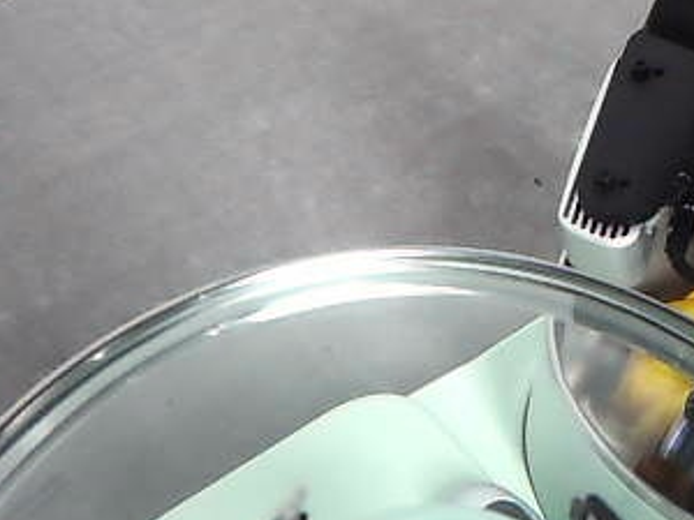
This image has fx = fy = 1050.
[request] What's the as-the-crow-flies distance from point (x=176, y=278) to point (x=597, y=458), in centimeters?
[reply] 27 centimeters.
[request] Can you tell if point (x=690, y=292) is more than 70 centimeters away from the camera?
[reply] No.
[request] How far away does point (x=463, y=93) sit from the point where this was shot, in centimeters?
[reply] 60 centimeters.
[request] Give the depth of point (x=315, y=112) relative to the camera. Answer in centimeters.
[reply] 59 centimeters.
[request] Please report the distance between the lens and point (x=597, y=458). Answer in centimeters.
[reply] 32 centimeters.
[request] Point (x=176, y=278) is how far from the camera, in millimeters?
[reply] 525 millimeters.
